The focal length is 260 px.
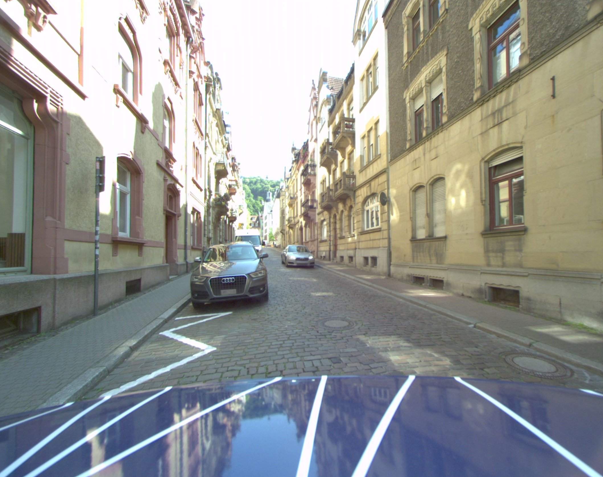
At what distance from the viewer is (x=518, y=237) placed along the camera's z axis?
5199mm

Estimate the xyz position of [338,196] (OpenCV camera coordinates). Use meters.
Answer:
(2.39, -2.61, 16.05)

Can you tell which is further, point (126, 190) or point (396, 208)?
point (396, 208)

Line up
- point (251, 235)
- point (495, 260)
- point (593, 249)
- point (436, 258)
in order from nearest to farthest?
point (593, 249) → point (495, 260) → point (436, 258) → point (251, 235)

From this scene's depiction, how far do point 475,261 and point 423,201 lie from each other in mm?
3167

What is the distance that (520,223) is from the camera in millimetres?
5566

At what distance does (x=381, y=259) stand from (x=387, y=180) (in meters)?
3.49

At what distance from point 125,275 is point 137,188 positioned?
8.90 ft

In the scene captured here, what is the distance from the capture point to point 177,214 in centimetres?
1187

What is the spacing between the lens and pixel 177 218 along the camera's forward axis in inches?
467

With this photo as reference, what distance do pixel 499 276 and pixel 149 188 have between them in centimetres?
1052

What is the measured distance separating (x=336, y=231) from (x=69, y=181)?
16.3 meters

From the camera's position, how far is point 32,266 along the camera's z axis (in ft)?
15.5

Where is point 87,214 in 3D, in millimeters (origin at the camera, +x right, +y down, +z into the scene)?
(-4407, -485, 5880)

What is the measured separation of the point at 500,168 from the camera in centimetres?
588

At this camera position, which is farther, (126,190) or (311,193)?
(311,193)

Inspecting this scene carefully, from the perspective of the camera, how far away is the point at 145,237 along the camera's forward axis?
28.6 ft

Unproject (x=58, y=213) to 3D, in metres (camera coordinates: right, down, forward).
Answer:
(-4.28, -0.44, 5.07)

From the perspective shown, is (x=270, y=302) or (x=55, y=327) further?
(x=270, y=302)

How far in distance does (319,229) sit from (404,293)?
638 inches

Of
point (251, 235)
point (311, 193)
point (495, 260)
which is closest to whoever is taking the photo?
point (495, 260)

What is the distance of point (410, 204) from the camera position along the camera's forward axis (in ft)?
30.9

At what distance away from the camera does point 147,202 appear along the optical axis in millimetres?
8879
